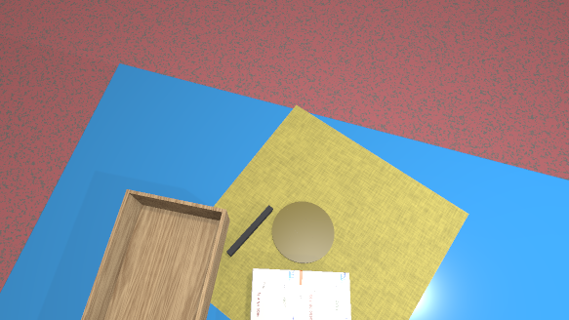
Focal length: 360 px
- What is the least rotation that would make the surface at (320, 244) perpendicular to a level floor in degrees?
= 90
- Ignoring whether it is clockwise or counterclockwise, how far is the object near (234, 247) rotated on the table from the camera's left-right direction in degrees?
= 50
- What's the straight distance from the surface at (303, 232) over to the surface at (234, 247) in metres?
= 0.111
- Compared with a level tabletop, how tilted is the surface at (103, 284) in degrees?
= 90
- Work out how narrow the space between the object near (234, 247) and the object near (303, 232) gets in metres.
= 0.009
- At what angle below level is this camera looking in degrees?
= 67
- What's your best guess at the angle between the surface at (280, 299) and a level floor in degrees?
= 0
